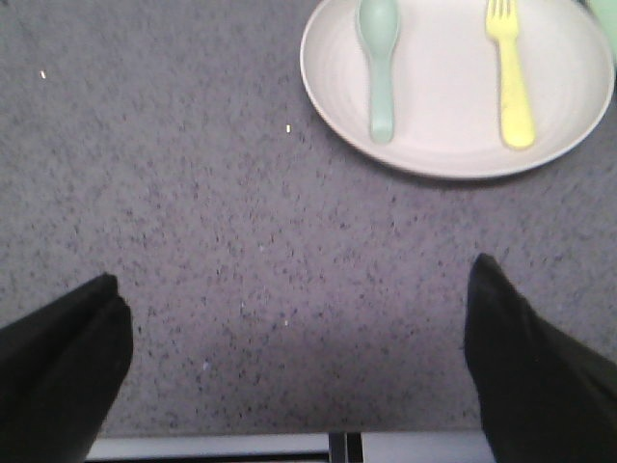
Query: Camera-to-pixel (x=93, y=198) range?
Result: 13.5 inches
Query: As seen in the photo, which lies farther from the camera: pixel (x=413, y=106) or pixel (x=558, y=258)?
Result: Pixel (x=413, y=106)
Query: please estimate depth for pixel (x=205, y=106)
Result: 14.8 inches
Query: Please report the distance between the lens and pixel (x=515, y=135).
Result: 13.2 inches
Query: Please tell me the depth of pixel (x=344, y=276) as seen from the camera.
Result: 12.0 inches
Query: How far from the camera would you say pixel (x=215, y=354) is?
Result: 11.3 inches
